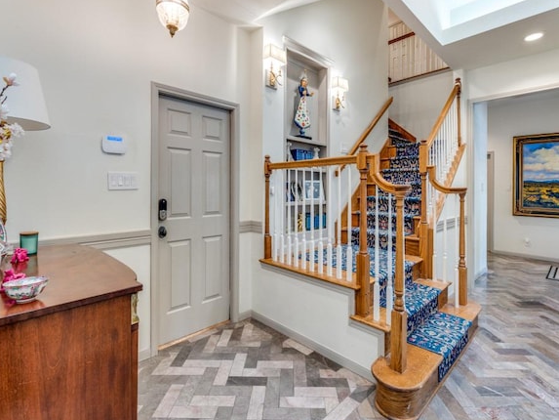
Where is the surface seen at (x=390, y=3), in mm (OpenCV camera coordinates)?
(984, -1821, 2620)

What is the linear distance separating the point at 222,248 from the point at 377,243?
1.45 meters

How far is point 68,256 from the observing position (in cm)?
144

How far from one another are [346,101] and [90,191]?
3098 millimetres

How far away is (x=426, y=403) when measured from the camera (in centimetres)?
176

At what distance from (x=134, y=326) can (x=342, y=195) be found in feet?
10.1

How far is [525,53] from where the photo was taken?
329 cm

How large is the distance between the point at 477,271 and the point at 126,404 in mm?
4529

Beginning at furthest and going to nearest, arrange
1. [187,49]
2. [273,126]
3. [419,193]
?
[419,193], [273,126], [187,49]

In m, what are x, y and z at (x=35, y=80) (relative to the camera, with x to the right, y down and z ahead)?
(-1.08, -0.57, 1.36)

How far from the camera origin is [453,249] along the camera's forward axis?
11.0ft

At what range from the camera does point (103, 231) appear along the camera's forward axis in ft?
6.83

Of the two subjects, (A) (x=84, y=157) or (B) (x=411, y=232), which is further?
(B) (x=411, y=232)

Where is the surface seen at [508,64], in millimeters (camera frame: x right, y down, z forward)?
(2722, -1718, 3477)

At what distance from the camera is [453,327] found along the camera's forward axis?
2.27 meters

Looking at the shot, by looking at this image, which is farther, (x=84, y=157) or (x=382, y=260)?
(x=382, y=260)

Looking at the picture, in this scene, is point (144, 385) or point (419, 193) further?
point (419, 193)

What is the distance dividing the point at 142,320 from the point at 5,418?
63.0 inches

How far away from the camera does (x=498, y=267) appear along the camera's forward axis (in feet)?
15.8

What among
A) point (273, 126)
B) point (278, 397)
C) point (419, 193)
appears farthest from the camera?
point (419, 193)

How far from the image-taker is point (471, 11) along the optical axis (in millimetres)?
3088

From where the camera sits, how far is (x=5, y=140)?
1072 millimetres

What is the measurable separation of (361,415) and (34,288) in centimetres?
170
